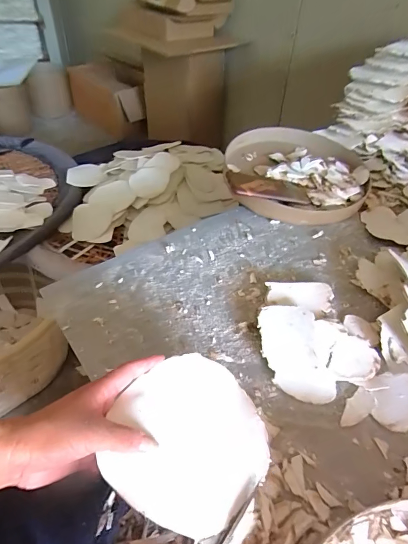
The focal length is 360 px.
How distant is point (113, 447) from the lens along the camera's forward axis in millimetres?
290

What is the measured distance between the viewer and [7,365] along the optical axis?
31.66 inches

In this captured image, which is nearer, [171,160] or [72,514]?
[72,514]

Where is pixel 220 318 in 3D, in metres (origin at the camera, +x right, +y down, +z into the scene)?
(0.024, 0.066, 0.508)

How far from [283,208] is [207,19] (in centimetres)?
118.8

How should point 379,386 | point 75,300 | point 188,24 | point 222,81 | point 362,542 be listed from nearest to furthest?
point 362,542
point 379,386
point 75,300
point 188,24
point 222,81

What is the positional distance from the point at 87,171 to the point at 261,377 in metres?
1.092

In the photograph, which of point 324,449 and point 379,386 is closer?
point 324,449

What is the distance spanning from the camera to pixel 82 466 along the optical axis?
311 mm

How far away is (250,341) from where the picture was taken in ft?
1.568

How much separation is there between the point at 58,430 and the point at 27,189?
111.3 cm

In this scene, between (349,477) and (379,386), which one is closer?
(349,477)

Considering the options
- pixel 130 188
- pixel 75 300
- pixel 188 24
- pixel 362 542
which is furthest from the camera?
pixel 188 24

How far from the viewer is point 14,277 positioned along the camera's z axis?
116.1cm

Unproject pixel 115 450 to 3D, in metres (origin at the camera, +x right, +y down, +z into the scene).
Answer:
(-0.072, 0.146, 0.292)

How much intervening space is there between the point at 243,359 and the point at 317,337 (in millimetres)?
99

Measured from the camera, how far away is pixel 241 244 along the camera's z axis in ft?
2.048

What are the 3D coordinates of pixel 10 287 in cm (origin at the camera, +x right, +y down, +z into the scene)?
(-63.3, 5.0, 117.1)

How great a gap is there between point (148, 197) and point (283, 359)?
0.751 meters

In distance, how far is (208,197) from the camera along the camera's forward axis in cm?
112.4

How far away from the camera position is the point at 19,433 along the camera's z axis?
0.272 m

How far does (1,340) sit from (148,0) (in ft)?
4.787

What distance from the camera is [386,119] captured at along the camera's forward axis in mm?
819
